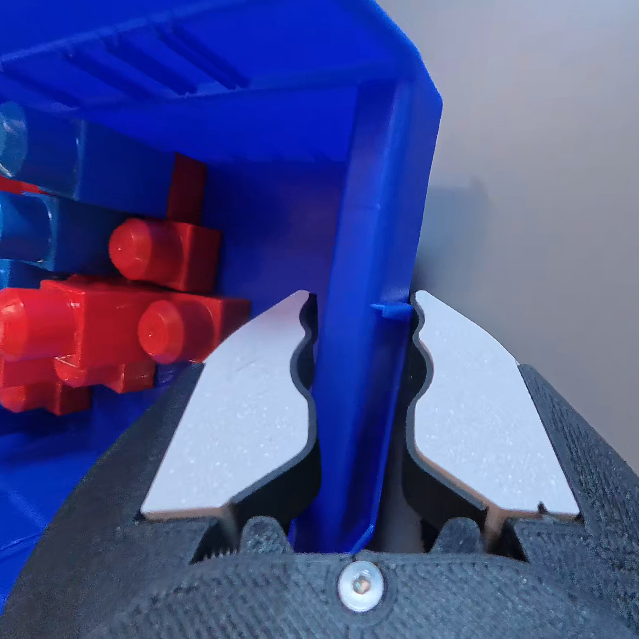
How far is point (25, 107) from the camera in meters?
0.15

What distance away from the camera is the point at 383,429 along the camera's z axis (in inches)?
4.77

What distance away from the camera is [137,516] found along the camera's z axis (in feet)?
0.21

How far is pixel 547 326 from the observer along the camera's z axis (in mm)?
118

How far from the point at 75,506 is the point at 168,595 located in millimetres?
27

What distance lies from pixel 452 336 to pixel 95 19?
4.93 inches

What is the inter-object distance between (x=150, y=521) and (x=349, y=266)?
70 millimetres

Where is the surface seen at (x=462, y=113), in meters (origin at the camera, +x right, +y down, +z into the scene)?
(0.052, -0.073, 0.133)

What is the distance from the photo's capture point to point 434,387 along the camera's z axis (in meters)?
0.08

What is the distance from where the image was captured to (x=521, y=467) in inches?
2.58

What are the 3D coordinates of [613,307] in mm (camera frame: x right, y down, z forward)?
(91, -3, 107)

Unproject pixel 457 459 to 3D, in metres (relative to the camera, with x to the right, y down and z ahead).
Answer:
(0.026, 0.026, 0.068)

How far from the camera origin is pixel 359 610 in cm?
5.0

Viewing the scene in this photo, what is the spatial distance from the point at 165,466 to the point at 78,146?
139 millimetres

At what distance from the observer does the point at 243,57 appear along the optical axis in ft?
0.35

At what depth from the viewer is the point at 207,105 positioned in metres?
0.14

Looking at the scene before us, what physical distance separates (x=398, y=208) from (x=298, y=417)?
0.06 metres

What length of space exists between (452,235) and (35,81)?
16.1 centimetres
